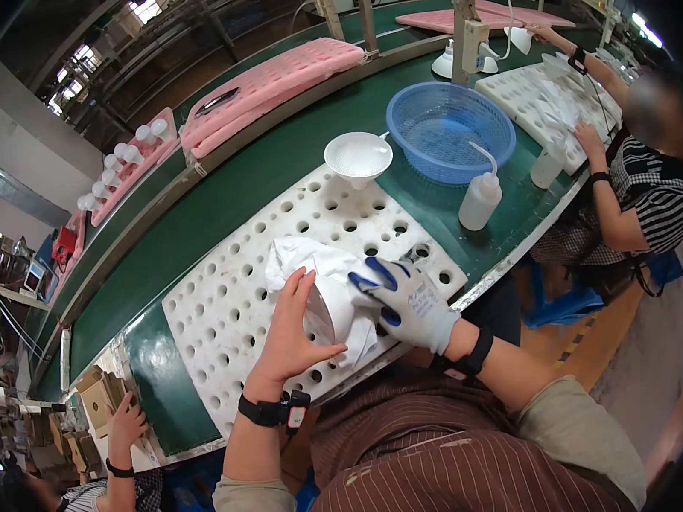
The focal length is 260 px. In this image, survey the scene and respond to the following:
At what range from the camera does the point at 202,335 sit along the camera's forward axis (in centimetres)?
46.0

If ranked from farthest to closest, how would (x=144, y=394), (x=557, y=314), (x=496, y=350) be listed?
(x=557, y=314) → (x=144, y=394) → (x=496, y=350)

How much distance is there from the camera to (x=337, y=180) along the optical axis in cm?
52.5

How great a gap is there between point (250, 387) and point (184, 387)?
0.991 feet

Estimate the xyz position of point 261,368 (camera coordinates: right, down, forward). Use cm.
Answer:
(-10.6, 15.1, 31.9)

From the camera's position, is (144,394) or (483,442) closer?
(483,442)

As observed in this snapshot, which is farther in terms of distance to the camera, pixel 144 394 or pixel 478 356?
pixel 144 394

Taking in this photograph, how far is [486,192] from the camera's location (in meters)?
0.382

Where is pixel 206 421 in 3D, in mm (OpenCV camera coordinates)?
(-293, 364, 436)

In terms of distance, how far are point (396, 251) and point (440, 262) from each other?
0.080 meters

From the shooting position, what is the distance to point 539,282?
0.882 metres

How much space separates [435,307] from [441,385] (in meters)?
0.184

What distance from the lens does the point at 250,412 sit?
0.290m

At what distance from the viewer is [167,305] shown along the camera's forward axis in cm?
50.3

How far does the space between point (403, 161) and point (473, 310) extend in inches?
13.74

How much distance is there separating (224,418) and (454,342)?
1.412 feet

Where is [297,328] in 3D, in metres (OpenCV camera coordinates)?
(-0.058, 0.096, 0.334)

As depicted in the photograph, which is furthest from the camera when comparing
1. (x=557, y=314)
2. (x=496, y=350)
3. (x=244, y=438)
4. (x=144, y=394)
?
(x=557, y=314)

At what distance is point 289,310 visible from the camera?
34.0 cm

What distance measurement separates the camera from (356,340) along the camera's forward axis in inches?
15.26

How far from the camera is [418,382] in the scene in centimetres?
43.4

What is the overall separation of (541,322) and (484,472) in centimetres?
108.6

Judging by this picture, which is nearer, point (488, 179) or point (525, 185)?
point (488, 179)
